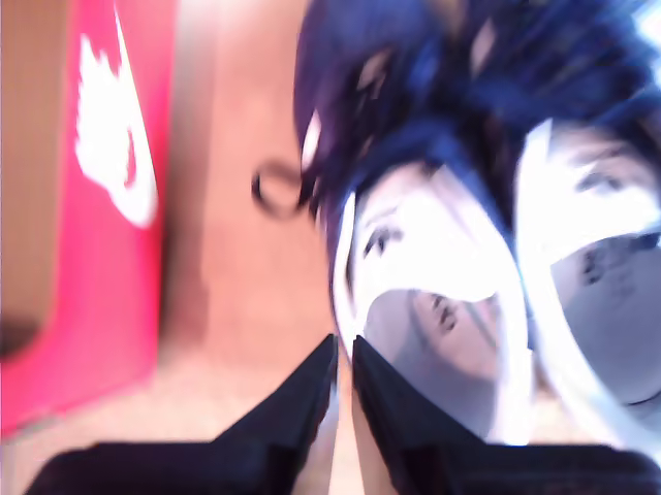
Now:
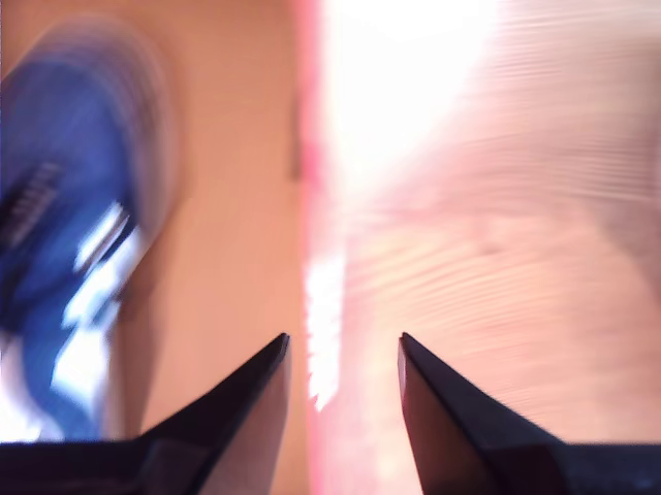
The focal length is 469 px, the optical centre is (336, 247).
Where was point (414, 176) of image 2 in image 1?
[260, 50]
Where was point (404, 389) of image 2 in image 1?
on the gripper
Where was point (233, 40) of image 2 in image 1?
out of view
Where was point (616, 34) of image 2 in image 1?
out of view
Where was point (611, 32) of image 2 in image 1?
out of view
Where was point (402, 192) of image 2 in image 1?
[249, 64]
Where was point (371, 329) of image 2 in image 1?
[212, 188]
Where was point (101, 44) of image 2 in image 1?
out of view
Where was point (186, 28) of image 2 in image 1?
out of view
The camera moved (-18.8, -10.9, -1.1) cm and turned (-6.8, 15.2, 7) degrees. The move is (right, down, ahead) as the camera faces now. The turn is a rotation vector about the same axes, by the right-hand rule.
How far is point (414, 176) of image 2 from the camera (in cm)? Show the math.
Same point in image 1: (260, 50)
Lens distortion: small
Without the rotation = (260, 50) rotated by (6.8, -15.2, -7) degrees = (82, -21)
Shift in x = 82 - 414 = -332 px
Pixels from centre = 82 - 336 = -254 px
Depth = (focal length * move right - pixels from centre * move ahead) / shift = (469 * (-18.8) - (-254) * (-1.1)) / (-332) = (-8817.2 - 279.4) / (-332) = -9096.6 / (-332) = 27.4 cm
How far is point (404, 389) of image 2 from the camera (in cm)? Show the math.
Same point in image 1: it moves with the camera, so can't triangulate
Depth by eye: about 12.0 cm
